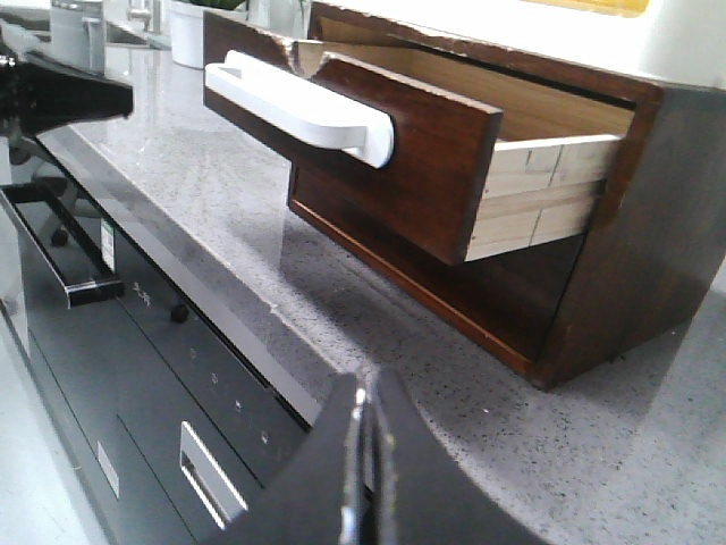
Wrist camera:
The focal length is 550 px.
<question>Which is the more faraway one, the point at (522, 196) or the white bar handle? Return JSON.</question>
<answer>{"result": "white bar handle"}</answer>
